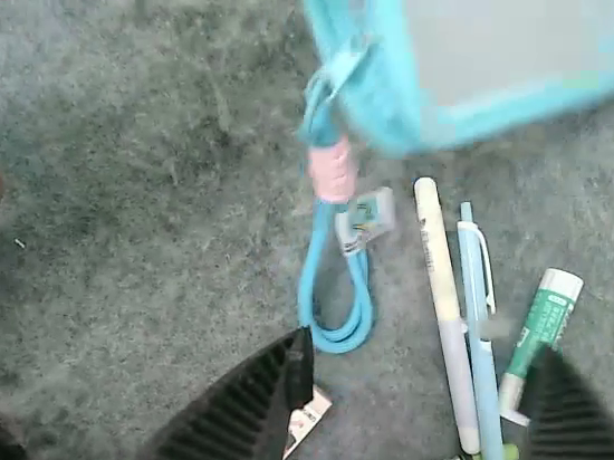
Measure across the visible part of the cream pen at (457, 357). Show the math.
Real size ≈ 14.4 cm
Endpoints: (424, 178), (475, 454)
Size in the image = √((475 - 424)² + (454 - 178)²) = 281 px
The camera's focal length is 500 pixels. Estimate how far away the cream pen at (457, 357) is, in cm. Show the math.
Distance = focal length × real size / size in the image = 500 × 14.4 / 281 = 25.6 cm
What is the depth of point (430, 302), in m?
0.261
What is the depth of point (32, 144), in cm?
22.8
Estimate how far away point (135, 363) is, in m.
0.235
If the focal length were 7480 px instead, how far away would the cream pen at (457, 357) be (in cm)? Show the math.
Distance = focal length × real size / size in the image = 7480 × 14.4 / 281 = 383.3 cm
